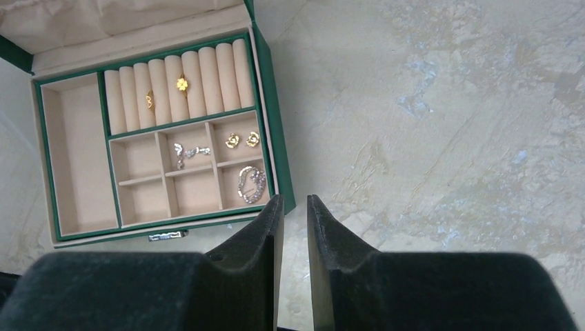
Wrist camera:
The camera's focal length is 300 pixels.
The depth of the point at 130,199 is 28.6 cm.
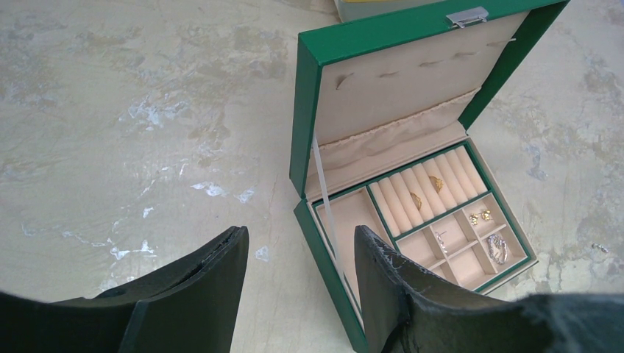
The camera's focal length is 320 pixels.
The depth of the point at 118,115 is 36.3 cm.
